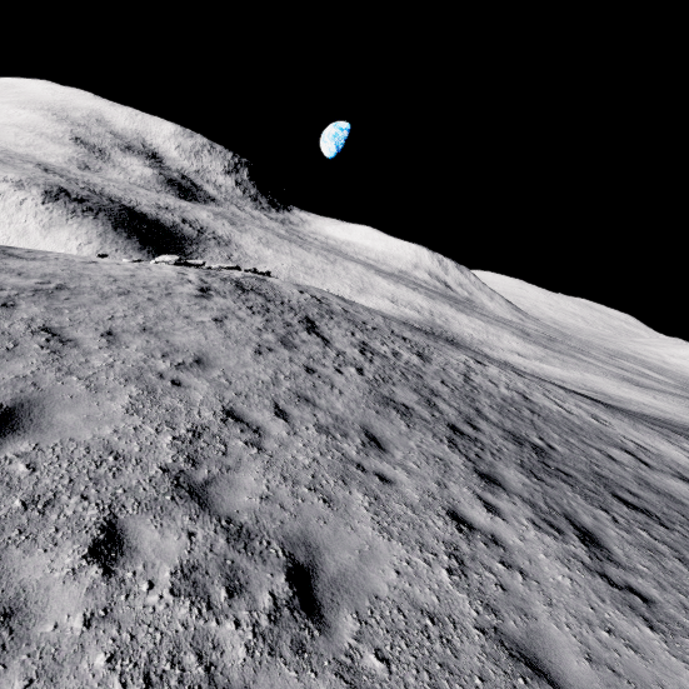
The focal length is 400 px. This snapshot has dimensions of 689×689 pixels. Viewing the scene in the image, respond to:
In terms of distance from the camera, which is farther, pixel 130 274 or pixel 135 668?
pixel 130 274

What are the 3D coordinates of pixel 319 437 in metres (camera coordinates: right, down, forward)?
(-0.46, 1.71, 7.29)

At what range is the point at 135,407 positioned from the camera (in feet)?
20.3

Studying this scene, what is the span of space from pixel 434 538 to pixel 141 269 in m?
16.0

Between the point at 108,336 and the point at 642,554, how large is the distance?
11.1m

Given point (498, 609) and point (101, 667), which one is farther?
point (498, 609)

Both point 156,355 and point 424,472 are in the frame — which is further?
point 156,355

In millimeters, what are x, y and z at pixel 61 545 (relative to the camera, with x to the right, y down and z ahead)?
(-2566, 1832, 3578)

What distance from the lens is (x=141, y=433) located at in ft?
18.3

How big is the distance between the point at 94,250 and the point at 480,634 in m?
79.5

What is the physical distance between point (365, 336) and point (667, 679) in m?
14.3

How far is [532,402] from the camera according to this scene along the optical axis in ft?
54.8

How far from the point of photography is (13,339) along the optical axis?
6.90 metres

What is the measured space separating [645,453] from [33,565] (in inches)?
713

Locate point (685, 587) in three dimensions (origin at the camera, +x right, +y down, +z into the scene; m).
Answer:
(5.67, 4.04, 6.59)

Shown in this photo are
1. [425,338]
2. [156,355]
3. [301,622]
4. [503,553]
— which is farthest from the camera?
[425,338]

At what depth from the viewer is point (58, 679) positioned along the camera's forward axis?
2.65m

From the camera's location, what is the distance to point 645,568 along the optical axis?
6.74 metres

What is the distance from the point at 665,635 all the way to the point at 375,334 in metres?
15.1

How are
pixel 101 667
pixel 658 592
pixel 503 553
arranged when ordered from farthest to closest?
pixel 658 592, pixel 503 553, pixel 101 667

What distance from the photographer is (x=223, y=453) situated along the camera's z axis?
5.79 meters

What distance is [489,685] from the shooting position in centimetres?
368

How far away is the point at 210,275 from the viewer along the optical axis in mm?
20296
